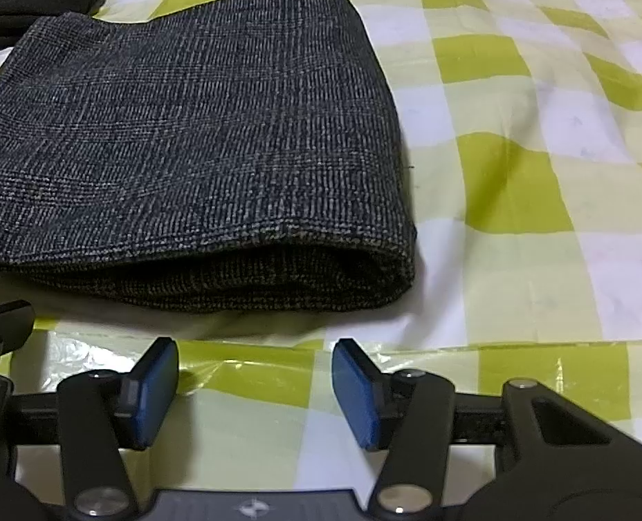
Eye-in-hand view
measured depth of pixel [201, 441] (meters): 0.157
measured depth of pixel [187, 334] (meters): 0.189
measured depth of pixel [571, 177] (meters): 0.238
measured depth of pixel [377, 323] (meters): 0.189
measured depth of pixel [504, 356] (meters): 0.175
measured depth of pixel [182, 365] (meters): 0.175
